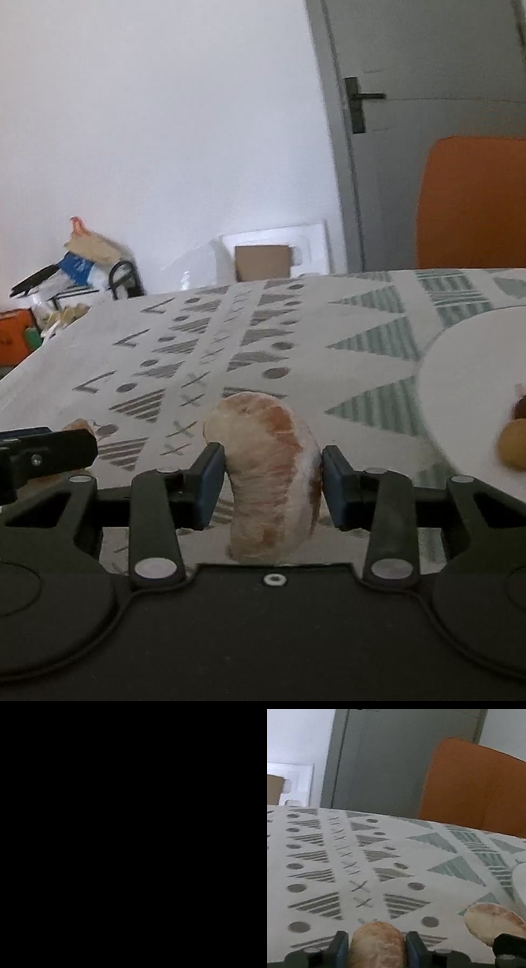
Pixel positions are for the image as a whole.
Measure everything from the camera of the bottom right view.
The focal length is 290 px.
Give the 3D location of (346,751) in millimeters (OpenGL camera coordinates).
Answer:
(-275, 491, -1577)

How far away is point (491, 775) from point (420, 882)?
0.619 metres

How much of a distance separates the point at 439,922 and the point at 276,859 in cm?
19.0

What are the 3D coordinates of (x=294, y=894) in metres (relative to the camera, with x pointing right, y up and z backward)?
(-0.095, -0.052, -0.258)

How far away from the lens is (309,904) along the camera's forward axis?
0.827ft

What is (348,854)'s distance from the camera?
353mm

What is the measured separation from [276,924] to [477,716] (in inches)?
69.73

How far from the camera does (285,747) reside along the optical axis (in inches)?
58.54

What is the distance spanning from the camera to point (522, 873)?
351mm

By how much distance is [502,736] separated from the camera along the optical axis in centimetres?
151.3

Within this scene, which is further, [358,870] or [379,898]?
[358,870]

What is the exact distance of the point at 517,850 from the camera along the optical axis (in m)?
0.518

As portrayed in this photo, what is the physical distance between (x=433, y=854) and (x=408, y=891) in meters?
0.118

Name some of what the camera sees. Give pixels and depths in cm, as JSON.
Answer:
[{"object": "patterned tablecloth", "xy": [303, 882], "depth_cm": 27.9}, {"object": "orange chair", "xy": [487, 791], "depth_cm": 83.8}]

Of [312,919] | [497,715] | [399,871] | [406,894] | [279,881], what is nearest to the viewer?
[312,919]

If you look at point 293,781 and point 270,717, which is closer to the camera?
point 270,717

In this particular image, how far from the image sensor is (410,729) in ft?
5.278

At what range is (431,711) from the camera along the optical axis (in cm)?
159.0
